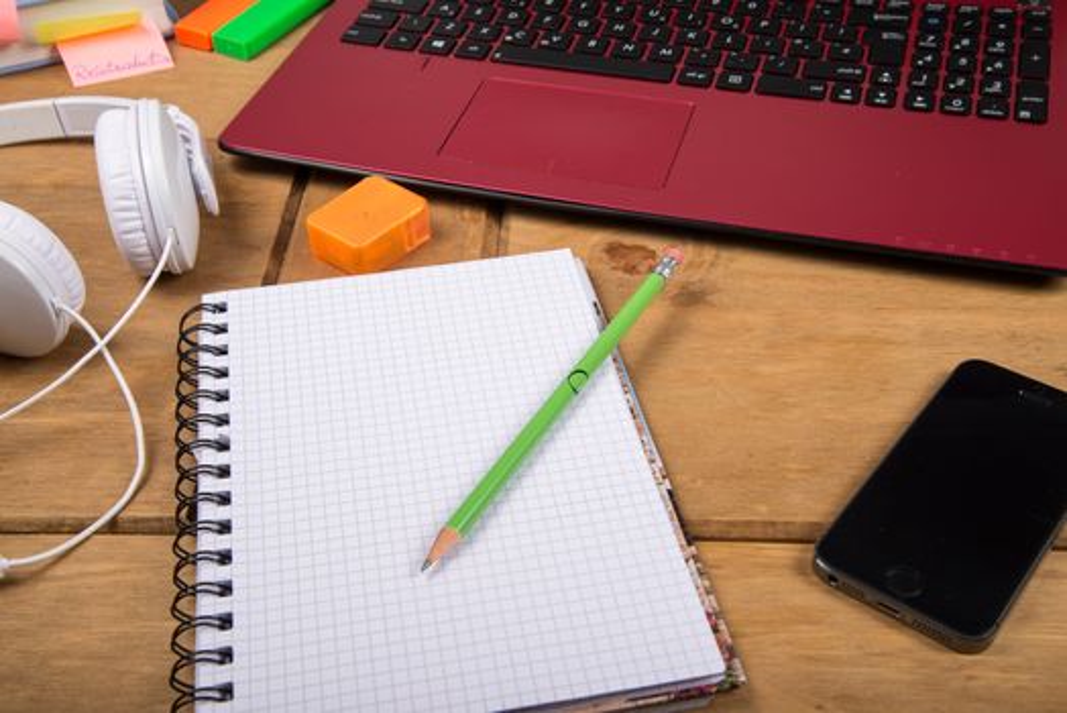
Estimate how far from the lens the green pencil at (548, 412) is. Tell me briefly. From the viewpoint of this photo, the green pencil at (548, 412) is 25.1 in away.
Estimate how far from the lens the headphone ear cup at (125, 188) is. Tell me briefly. From the viewpoint of this photo, the headphone ear cup at (125, 188) is 26.9 in away.
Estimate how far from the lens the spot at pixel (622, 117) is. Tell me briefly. From the viewpoint of this photo, the spot at pixel (622, 117) is 30.8 in away.
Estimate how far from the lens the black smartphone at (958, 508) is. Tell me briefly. From the viewpoint of this photo, the black smartphone at (958, 508) is 23.8 in away.
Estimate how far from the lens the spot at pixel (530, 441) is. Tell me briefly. From the viewpoint of this photo, the spot at pixel (530, 441) is 24.7 in away.
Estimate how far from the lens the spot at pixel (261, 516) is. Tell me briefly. From the viewpoint of this photo, the spot at pixel (261, 516) is 24.3 in away.
